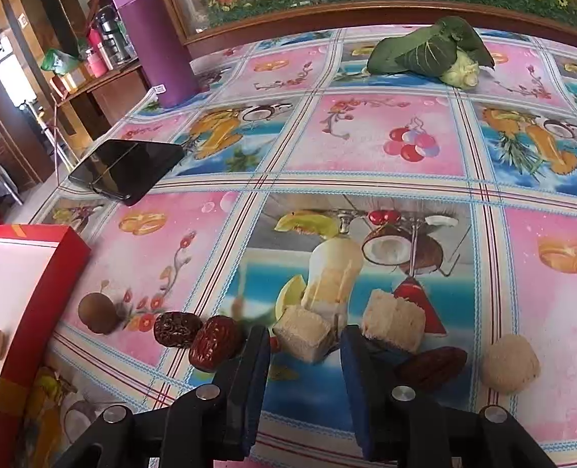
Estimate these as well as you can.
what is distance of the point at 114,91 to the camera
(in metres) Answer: Approx. 1.251 m.
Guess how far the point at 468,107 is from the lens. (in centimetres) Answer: Approx. 22.4 cm.
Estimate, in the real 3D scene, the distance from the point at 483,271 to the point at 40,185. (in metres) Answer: Approx. 3.941 m.
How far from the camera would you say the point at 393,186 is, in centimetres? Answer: Approx. 17.7 cm.
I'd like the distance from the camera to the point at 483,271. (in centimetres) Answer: Approx. 12.6 cm.
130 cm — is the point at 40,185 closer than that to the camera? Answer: No.
